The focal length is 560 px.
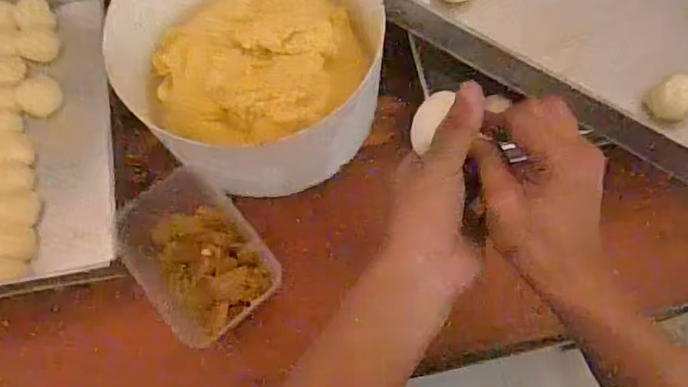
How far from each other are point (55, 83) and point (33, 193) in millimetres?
151

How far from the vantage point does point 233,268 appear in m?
0.592

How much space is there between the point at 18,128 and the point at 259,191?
1.134ft

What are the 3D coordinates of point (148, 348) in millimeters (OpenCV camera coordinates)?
(-193, 153, 557)

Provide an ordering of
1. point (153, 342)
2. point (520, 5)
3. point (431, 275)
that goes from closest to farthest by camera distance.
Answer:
1. point (431, 275)
2. point (153, 342)
3. point (520, 5)

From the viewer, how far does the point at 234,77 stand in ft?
2.010

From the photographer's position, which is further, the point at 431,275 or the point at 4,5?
the point at 4,5

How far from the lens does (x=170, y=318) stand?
0.564 m

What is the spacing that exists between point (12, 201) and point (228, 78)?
0.305 meters

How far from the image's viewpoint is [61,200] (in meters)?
0.689

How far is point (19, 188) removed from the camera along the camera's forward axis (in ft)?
2.224

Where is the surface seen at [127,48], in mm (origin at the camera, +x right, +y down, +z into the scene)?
(-243, -163, 634)

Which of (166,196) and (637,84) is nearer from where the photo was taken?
(166,196)

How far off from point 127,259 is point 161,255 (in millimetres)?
33

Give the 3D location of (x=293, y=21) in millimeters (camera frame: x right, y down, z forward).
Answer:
(-57, -195, 638)

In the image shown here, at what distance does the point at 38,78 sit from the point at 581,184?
2.211 ft

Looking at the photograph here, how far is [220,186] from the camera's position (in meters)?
0.601

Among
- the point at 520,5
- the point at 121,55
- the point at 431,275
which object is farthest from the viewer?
the point at 520,5

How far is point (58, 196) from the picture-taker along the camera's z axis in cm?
68.9

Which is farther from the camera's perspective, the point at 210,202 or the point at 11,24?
the point at 11,24

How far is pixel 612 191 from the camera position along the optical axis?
584 millimetres

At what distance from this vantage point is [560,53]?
698 millimetres

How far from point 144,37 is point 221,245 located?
0.257m
